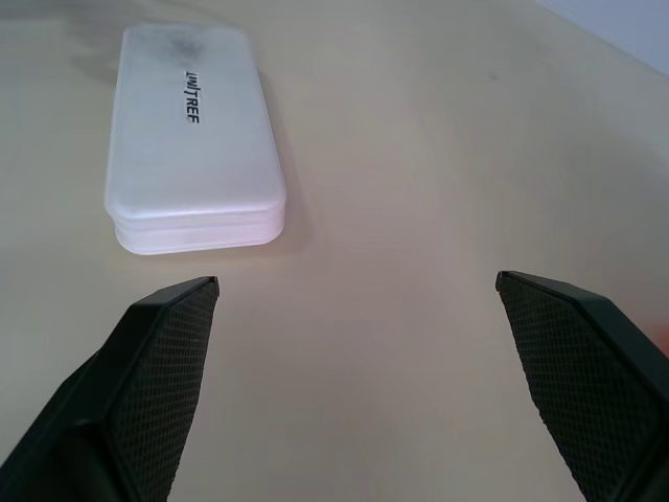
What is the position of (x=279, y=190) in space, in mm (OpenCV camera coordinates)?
(-23, -28, 197)

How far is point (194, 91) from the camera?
0.224m

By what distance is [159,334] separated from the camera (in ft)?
0.224

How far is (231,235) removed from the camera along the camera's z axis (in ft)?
0.649

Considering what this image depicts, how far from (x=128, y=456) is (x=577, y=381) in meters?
0.073

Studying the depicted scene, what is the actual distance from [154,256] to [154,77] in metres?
0.100

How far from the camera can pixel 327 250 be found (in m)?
0.216

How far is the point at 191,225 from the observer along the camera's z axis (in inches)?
7.36

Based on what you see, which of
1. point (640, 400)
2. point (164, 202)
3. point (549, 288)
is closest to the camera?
point (640, 400)

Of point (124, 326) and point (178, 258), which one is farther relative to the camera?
point (178, 258)

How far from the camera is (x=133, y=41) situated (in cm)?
24.1

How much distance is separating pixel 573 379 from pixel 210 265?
0.164m

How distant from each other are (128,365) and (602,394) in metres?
0.073

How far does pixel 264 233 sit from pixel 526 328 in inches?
5.46

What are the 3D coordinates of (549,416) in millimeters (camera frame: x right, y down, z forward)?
(43, 32, 79)

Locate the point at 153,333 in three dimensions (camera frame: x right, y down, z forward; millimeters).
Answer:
(-29, 13, 67)

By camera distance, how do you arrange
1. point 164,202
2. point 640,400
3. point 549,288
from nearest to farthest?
1. point 640,400
2. point 549,288
3. point 164,202

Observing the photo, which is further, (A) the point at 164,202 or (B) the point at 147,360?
(A) the point at 164,202

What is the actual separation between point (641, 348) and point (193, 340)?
0.079 m

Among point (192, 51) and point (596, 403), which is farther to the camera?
point (192, 51)

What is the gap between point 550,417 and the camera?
0.079m

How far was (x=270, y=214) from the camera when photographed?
0.639 ft

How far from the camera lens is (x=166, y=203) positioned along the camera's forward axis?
17.9 centimetres
